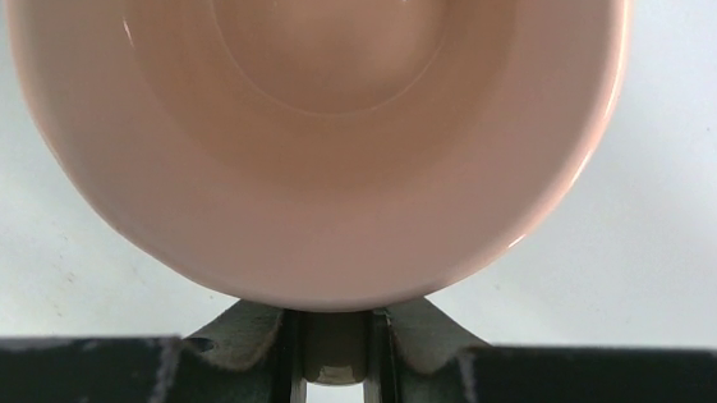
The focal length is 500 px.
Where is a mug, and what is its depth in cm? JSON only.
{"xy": [325, 96], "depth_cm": 14.5}
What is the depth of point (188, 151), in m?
0.105
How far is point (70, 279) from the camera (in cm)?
19.9
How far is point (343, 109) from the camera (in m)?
0.146
